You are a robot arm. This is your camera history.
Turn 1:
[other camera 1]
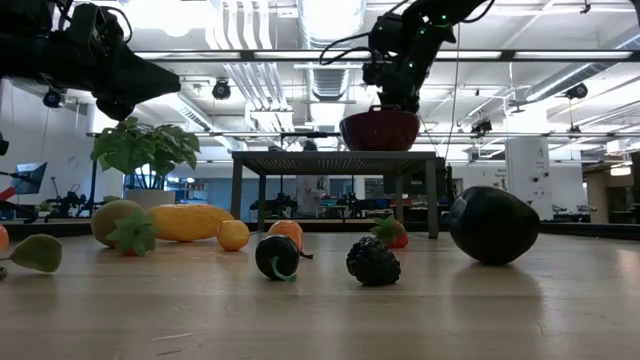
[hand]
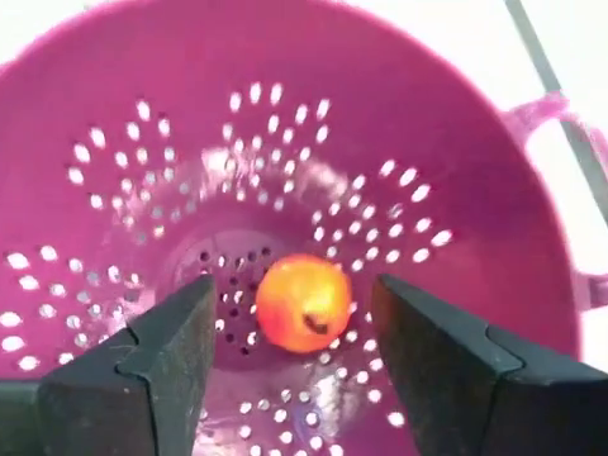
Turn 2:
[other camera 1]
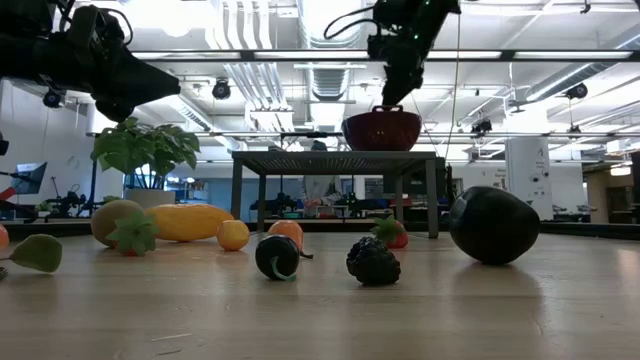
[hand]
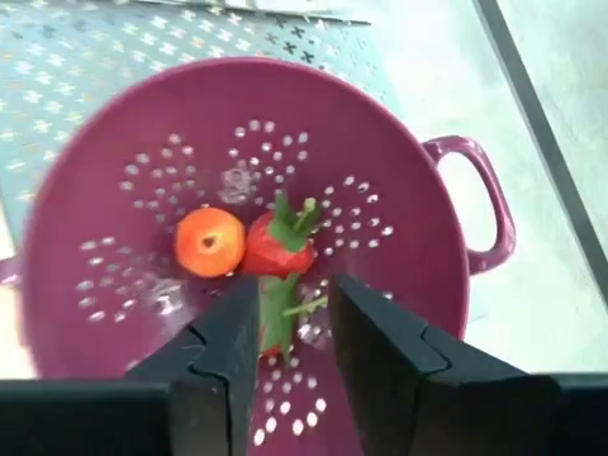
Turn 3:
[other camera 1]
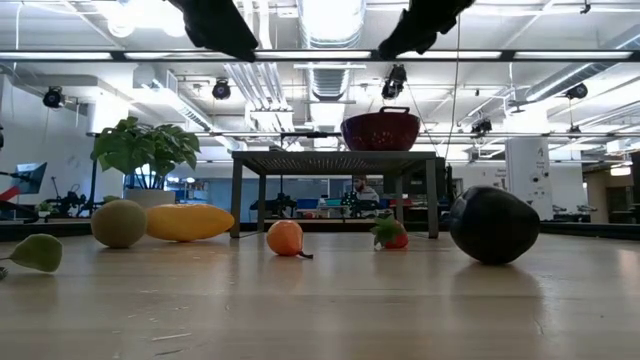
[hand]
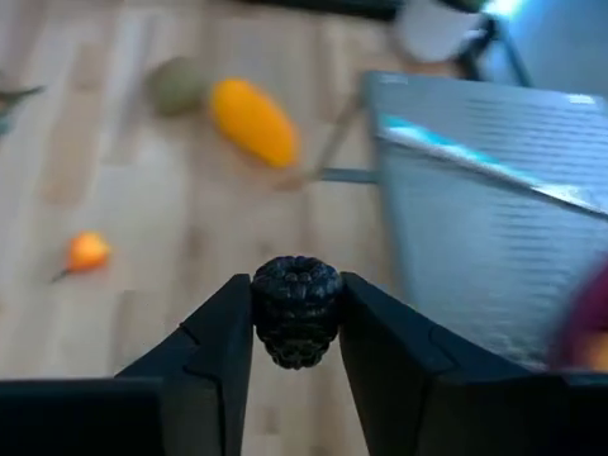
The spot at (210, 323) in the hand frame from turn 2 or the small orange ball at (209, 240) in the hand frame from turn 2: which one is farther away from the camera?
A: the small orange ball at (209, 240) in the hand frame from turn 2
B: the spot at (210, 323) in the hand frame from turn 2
A

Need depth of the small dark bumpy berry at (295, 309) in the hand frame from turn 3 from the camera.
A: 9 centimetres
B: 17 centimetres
A

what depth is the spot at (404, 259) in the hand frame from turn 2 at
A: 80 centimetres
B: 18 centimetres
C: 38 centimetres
B

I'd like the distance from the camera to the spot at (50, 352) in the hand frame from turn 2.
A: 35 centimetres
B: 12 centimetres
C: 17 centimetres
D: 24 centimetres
B

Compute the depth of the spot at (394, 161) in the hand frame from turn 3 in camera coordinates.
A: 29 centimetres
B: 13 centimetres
A

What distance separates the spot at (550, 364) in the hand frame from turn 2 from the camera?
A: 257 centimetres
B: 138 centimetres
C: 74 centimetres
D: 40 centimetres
B

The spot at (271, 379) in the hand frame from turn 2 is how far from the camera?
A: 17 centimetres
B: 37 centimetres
A

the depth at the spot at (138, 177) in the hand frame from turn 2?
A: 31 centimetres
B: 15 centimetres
B

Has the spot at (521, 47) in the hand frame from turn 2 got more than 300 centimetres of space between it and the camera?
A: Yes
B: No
B

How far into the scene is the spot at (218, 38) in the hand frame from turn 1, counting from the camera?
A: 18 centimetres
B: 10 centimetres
B

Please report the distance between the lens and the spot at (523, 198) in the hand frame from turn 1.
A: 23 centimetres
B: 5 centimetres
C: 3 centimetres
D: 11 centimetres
D

